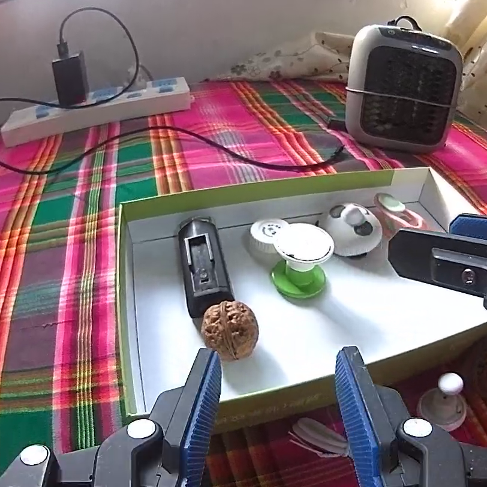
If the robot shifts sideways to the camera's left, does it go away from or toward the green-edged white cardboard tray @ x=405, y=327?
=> Away from.
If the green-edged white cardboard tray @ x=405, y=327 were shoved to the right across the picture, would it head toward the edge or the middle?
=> The edge.
